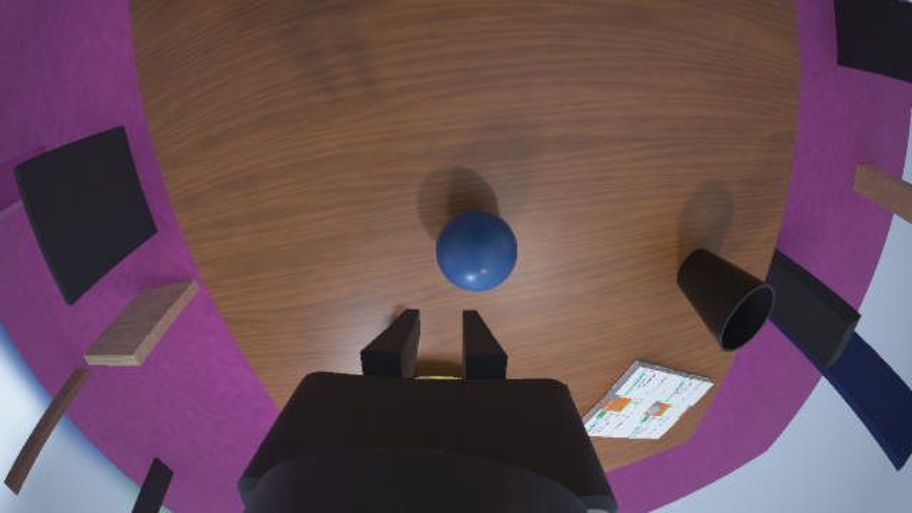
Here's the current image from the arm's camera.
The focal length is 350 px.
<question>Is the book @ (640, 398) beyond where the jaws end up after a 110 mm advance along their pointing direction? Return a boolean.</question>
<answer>true</answer>
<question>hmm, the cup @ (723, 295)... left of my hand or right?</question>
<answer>right</answer>
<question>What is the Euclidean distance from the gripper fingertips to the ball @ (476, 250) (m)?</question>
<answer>about 0.089 m</answer>
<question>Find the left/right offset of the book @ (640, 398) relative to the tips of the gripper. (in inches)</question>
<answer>right by 11.3 in</answer>
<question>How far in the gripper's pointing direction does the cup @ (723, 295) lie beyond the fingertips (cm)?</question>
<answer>about 10.0 cm</answer>
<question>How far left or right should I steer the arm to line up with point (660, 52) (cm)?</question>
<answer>right by 19.3 cm</answer>
